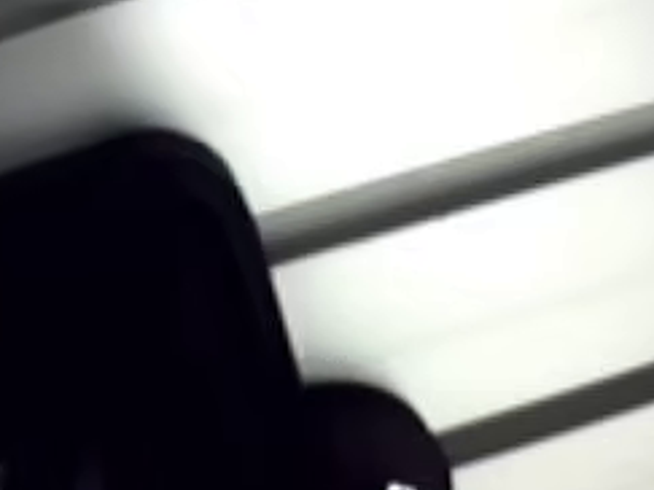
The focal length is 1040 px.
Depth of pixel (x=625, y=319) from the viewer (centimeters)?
19.0 centimeters
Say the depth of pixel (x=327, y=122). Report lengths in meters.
0.168 meters
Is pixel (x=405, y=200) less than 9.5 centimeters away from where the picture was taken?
No
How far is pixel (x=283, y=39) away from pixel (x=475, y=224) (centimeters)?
4.6 centimeters
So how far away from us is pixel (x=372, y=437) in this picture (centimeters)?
17.8 centimeters
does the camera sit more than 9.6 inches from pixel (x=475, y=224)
No
